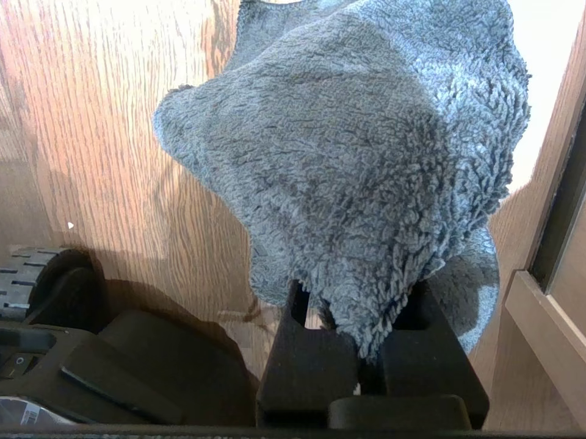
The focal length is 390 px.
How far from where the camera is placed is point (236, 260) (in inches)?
20.71

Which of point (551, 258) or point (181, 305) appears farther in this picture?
point (181, 305)

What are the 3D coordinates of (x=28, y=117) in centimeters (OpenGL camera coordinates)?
(-30.2, 11.6, -46.1)

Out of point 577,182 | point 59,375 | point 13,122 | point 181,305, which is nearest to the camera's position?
point 59,375

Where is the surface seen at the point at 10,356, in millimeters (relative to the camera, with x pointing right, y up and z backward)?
(-249, -121, -356)

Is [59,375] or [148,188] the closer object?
[59,375]

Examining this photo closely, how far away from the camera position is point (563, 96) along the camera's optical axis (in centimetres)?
41.2

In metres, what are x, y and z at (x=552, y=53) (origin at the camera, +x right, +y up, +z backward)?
(0.275, 0.177, -0.396)

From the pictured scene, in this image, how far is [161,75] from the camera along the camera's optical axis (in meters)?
0.431

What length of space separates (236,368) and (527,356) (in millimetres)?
451

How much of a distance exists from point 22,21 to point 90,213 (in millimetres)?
219

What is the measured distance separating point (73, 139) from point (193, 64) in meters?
0.172

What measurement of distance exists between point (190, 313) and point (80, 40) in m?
0.362

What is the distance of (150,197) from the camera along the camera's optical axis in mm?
494

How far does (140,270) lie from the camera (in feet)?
1.780

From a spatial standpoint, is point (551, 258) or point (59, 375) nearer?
point (59, 375)

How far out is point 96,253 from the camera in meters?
0.535

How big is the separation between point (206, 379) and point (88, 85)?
0.368 meters

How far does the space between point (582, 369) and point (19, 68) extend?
0.654m

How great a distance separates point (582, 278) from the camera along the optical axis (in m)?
0.386

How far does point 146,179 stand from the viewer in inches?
19.08

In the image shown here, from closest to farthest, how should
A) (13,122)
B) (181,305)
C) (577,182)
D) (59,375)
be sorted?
(59,375), (577,182), (13,122), (181,305)

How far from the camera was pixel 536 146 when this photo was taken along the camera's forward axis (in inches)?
17.29
